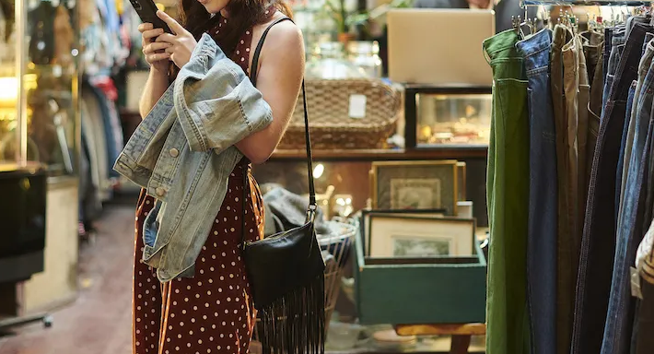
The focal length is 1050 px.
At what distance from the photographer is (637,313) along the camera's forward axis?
207 cm

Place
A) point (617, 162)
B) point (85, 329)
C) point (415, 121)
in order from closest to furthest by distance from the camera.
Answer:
point (617, 162)
point (415, 121)
point (85, 329)

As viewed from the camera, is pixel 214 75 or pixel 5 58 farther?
pixel 5 58

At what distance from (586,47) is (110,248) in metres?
5.01

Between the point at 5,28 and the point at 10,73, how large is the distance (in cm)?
22

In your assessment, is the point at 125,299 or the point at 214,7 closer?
the point at 214,7

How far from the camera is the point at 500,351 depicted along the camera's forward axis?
2.55 m

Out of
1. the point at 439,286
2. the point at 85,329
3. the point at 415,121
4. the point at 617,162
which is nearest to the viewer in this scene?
the point at 617,162

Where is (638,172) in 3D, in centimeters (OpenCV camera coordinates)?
(62, -1, 209)

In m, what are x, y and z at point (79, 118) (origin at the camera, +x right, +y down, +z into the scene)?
(-1.29, -0.31, 5.56)

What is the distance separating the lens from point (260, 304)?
2516mm

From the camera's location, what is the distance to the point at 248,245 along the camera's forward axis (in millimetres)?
2467

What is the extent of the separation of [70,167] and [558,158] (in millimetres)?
3567

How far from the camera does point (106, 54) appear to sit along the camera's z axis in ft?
21.6

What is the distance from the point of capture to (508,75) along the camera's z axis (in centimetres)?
251

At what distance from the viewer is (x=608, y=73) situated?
7.72ft

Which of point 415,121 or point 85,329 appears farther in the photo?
point 85,329

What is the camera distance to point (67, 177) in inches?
216

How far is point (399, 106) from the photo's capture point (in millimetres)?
3804

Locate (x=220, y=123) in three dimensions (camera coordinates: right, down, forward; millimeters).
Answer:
(-235, -118, 2341)

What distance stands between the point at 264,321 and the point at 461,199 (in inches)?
53.4

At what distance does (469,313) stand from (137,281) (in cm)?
109

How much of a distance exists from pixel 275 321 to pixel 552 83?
884 millimetres
